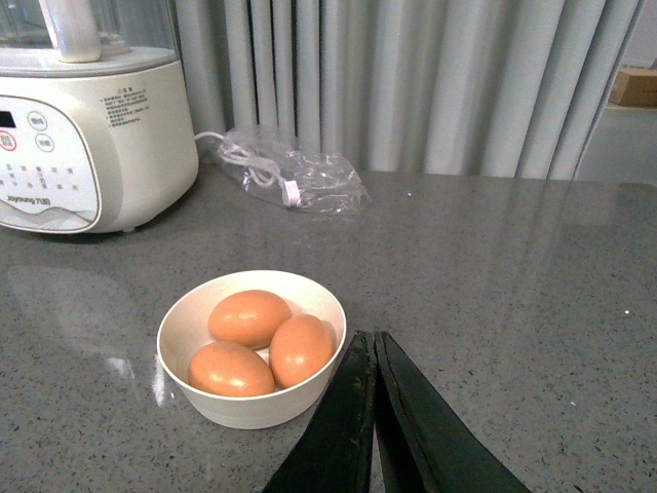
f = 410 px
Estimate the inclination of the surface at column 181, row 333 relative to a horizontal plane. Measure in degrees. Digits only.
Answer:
71
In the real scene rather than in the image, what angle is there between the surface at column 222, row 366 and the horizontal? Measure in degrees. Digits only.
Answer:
13
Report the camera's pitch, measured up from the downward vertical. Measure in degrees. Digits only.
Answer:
60
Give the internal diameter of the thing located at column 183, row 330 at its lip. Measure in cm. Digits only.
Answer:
11
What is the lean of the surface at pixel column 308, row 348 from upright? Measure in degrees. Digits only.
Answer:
76
